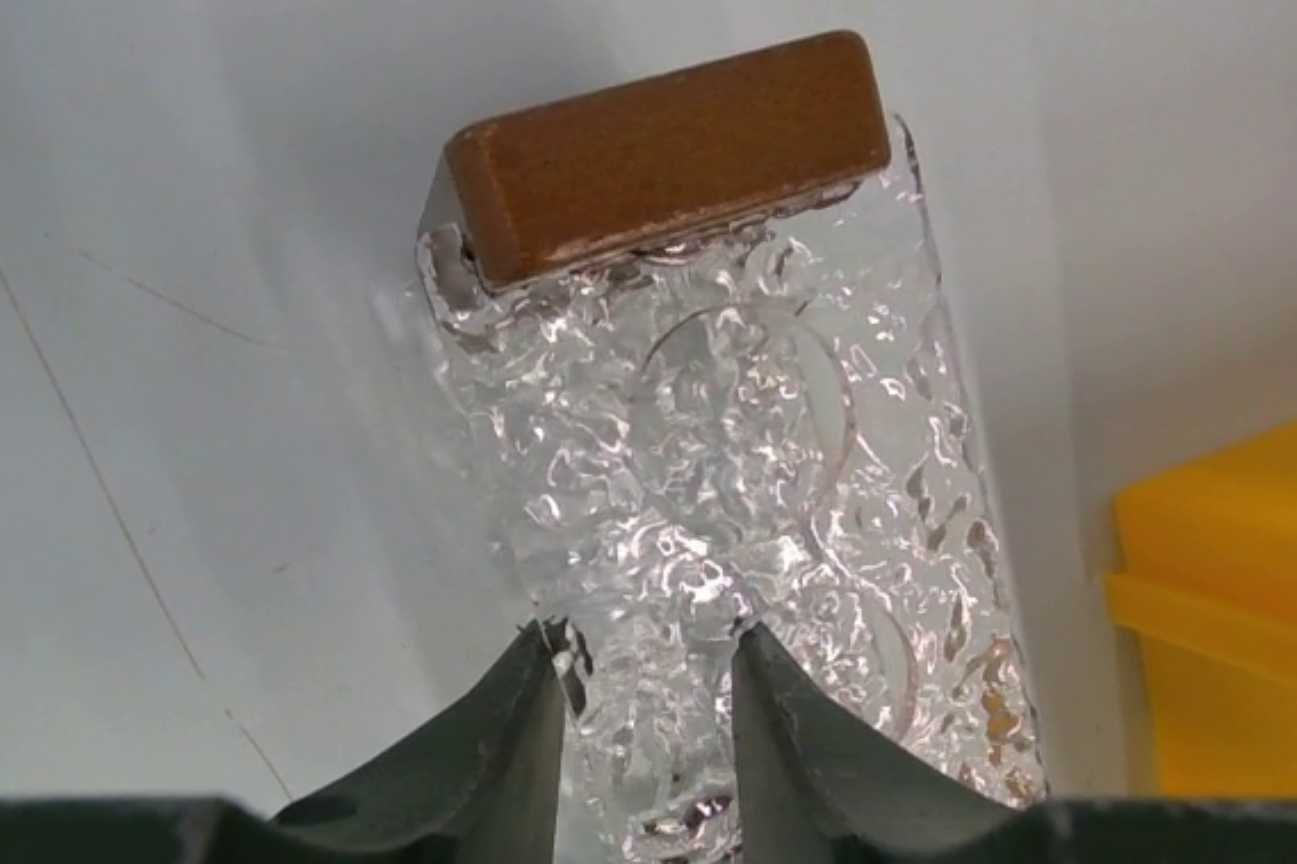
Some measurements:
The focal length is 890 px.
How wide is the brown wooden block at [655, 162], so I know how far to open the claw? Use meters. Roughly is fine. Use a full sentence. The brown wooden block at [655, 162] is approximately 0.02m in width.
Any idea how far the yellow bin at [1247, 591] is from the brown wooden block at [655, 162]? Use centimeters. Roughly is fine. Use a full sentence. The actual distance between the yellow bin at [1247, 591] and the brown wooden block at [655, 162] is close to 17cm.
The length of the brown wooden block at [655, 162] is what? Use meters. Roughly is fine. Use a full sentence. The longest measurement of the brown wooden block at [655, 162] is around 0.06m.
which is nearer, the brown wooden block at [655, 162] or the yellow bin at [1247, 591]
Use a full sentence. Between the brown wooden block at [655, 162] and the yellow bin at [1247, 591], the one that comes first in depth is the brown wooden block.
